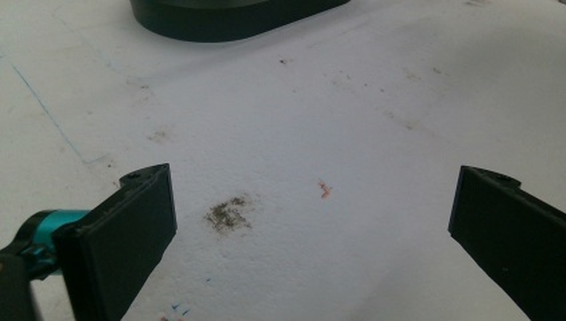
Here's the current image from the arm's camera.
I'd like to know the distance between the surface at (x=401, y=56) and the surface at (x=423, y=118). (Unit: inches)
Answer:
about 3.8 inches
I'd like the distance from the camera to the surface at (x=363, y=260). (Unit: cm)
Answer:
about 14.4 centimetres
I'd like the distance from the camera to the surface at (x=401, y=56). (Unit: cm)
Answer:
about 28.9 centimetres
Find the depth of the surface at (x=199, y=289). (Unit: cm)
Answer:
about 12.7 centimetres
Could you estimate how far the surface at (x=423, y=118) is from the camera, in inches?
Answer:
about 8.9 inches
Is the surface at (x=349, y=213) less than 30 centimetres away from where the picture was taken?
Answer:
yep
